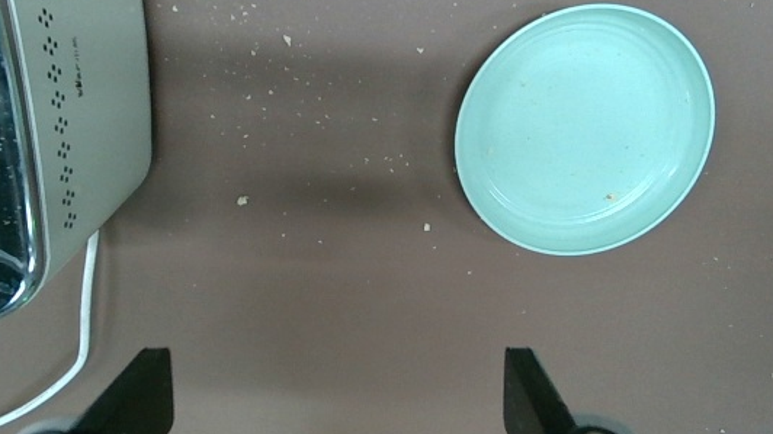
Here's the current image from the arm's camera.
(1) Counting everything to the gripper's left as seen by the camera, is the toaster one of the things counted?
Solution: yes
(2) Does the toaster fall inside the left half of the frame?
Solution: yes
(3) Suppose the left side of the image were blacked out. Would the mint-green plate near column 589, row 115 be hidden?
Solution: no
